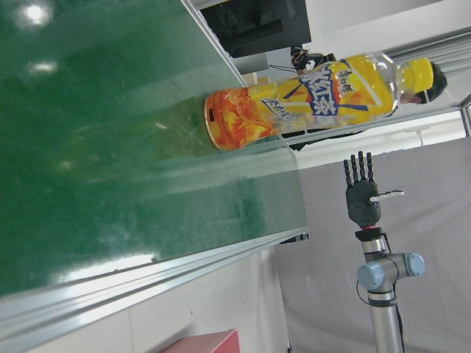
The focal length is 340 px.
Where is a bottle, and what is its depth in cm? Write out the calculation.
Position in the image: (355, 90)
Edge pixels: (312, 70), (326, 128)
Span in the image = √((326 - 312)² + (128 - 70)²) = 60 px
Physical span ≈ 6.1 cm
Depth = focal length · physical span / span in the image = 340 · 6.1 / 60 = 34.6 cm
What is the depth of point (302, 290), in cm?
152.4
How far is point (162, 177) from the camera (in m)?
0.23
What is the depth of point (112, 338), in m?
0.46
